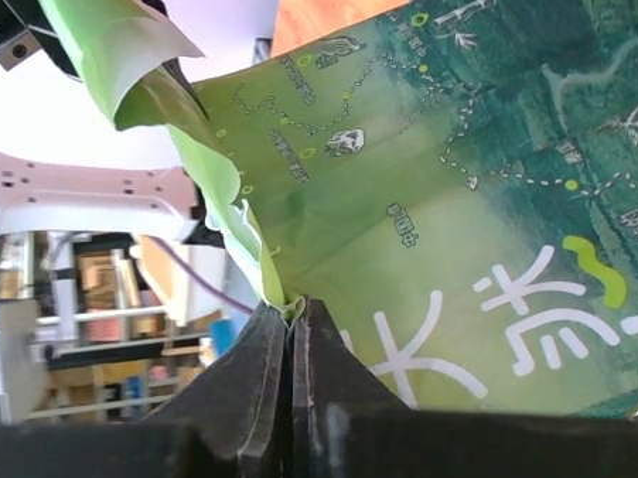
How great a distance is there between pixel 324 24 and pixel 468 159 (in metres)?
0.50

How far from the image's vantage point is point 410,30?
8.26 inches

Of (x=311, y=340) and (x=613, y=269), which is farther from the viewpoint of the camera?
(x=613, y=269)

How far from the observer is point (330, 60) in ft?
0.70

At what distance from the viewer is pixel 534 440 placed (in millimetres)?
35

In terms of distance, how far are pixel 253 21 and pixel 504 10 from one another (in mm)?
699

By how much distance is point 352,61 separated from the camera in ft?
0.69

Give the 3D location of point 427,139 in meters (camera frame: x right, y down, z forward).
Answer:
(0.032, -0.030, 0.183)

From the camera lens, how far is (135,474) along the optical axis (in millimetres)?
32

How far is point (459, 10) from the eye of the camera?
0.682ft

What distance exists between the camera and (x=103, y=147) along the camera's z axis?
2.985 ft

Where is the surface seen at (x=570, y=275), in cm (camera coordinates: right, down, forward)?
(5.8, 0.8, 14.4)

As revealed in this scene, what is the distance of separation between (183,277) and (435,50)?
0.97 m

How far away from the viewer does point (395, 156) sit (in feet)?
0.60

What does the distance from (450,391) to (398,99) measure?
101 mm

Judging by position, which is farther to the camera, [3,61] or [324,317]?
[3,61]

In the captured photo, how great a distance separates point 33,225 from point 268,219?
424mm

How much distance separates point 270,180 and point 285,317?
3.07 inches

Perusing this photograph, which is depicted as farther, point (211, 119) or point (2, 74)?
point (2, 74)

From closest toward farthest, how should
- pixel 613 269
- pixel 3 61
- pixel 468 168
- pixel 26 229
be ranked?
pixel 613 269 < pixel 468 168 < pixel 3 61 < pixel 26 229

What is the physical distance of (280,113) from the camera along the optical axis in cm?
20.7

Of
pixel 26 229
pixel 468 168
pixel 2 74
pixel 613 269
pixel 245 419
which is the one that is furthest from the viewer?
pixel 2 74

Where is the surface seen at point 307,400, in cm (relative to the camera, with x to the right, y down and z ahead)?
(-0.2, 2.2, 8.1)
